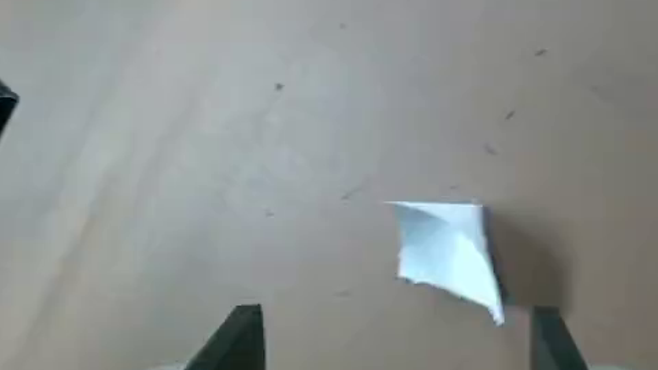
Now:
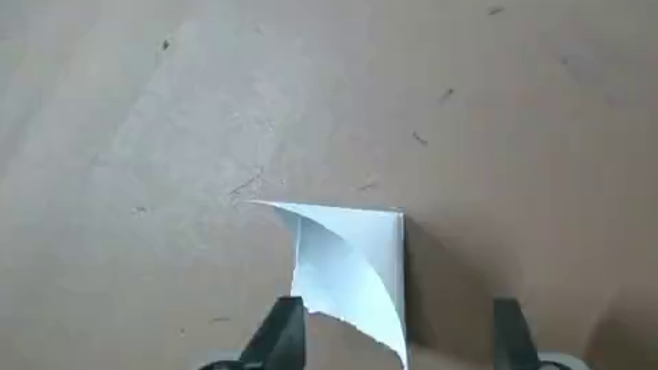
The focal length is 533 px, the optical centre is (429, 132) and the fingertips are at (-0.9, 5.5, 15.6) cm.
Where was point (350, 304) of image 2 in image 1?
[447, 275]
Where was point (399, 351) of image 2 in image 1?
[490, 305]
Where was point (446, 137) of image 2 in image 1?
[510, 148]
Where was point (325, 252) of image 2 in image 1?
[426, 236]
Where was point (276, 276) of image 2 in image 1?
[385, 256]
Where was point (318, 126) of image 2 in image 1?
[409, 143]
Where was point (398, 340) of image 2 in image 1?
[489, 296]
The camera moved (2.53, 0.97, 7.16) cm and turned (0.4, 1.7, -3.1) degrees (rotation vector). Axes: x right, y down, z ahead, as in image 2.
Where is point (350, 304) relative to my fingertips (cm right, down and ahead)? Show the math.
Match in image 1: (447, 275)
Lens distortion: small
Without the rotation = (447, 275) rotated by (-0.4, -1.7, 3.1) degrees = (423, 279)
Shift in x = 423 - 350 = 73 px
Pixels from centre = 423 - 429 = -6 px
Depth = (focal length * move right - pixels from centre * move ahead) / shift = (533 * 2.53 - (-6) * 7.16) / 73 = (1348.49 - (-42.96)) / 73 = 1391.45 / 73 = 19.1 cm
Right of the camera = (x - centre x) * depth / focal length = (350 - 429) * 19.1 / 533 = -2.8 cm
Down from the camera = (y - centre y) * depth / focal length = (304 - 132) * 19.1 / 533 = 6.2 cm
Offset = (right, down, depth) - fingertips = (-2.8, 6.2, 19.1) - (-0.9, 5.5, 15.6) = (-1.9, 0.7, 3.5) cm
Between the fingers? no
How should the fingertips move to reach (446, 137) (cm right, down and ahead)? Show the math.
Match in image 1: (510, 148)
Lens distortion: small
Without the rotation = (510, 148) rotated by (-0.4, -1.7, 3.1) degrees = (493, 156)
Shift in x = 493 - 446 = 47 px
Pixels from centre = 493 - 429 = 64 px
Depth = (focal length * move right - pixels from centre * move ahead) / shift = (533 * 2.53 - 64 * 7.16) / 47 = (1348.49 - 458.24) / 47 = 890.25 / 47 = 18.9 cm
Right of the camera = (x - centre x) * depth / focal length = (446 - 429) * 18.9 / 533 = 0.6 cm
Down from the camera = (y - centre y) * depth / focal length = (137 - 132) * 18.9 / 533 = 0.2 cm
Offset = (right, down, depth) - fingertips = (0.6, 0.2, 18.9) - (-0.9, 5.5, 15.6) = (1.5, -5.3, 3.3) cm
Between the fingers? no
